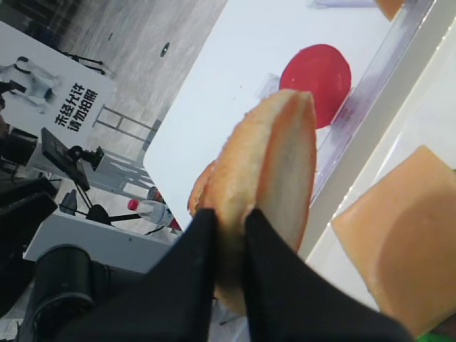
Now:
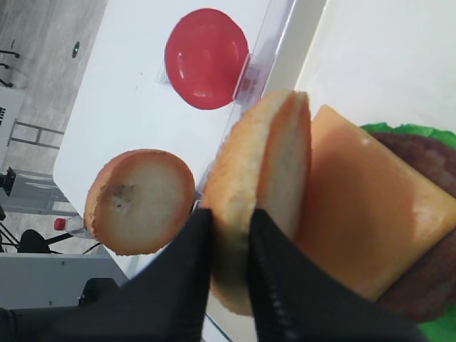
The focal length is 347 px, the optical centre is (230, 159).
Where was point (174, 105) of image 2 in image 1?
hidden
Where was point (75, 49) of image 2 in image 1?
[164, 49]
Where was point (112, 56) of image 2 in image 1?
[216, 67]
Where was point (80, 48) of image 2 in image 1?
[169, 49]
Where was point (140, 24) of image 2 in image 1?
[247, 43]
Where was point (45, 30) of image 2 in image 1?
[141, 28]
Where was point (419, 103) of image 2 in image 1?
out of view
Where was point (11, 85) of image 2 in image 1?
[104, 73]
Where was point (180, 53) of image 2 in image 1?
[293, 79]
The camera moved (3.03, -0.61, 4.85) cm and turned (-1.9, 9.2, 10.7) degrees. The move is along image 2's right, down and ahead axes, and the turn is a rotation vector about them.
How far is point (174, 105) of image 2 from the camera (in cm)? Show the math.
In image 1: hidden, so can't triangulate
Estimated depth ~ 40.5 cm
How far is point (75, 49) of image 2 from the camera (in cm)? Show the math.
In image 1: (164, 49)
Lens distortion: small
Corrected for the turn = (164, 49) rotated by (1.9, -9.2, -10.7) degrees = (81, 51)
Shift in x = 81 - 75 = 6 px, too small to triangulate
Estimated depth ~ 332.0 cm
